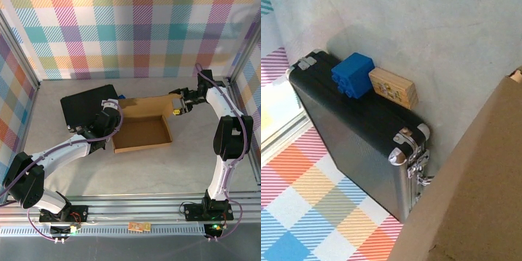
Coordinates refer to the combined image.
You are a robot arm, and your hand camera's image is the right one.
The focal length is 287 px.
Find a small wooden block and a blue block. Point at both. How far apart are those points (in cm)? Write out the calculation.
Small wooden block: at (392, 86), depth ≈ 31.3 cm
Blue block: at (351, 75), depth ≈ 31.9 cm
Gap across the image ≈ 4.9 cm
Depth gap = 31.9 − 31.3 = 0.6 cm
Straight-line distance = √(gap across the image² + depth gap²) = √(4.9² + 0.6²) = 4.9 cm
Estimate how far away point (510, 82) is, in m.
0.145
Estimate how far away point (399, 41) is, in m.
0.273
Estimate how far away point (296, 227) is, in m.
0.786
